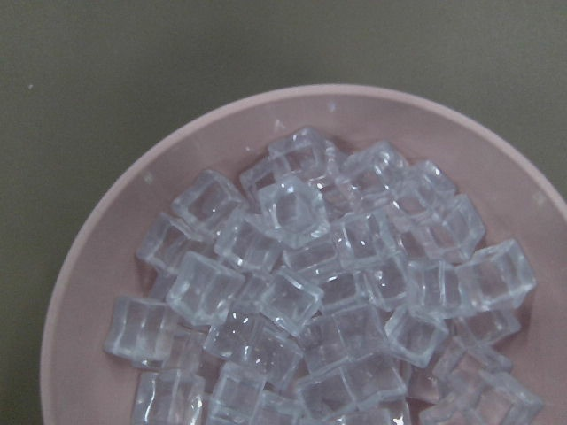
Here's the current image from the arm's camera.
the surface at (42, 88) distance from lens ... 9.1 in
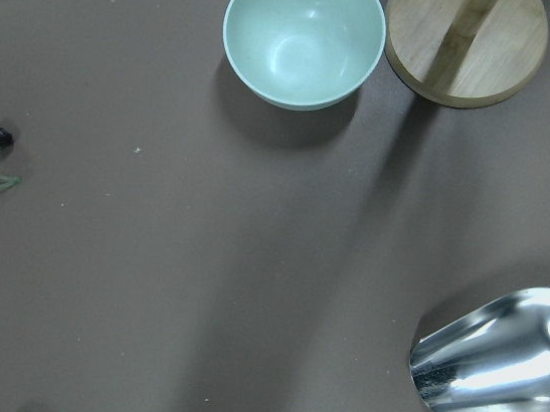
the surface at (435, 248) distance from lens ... 15.8 in
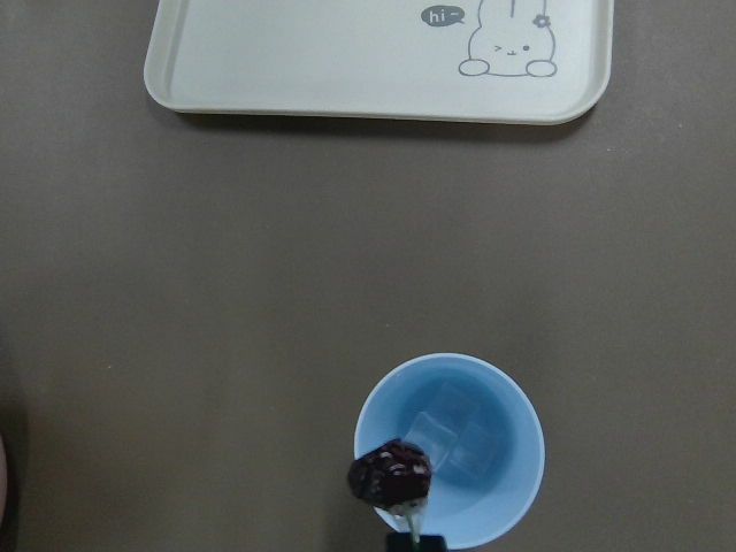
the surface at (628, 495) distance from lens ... 10.7 in
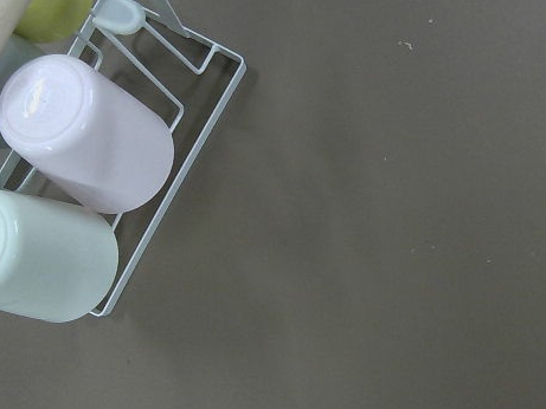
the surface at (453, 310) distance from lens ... 15.9 in
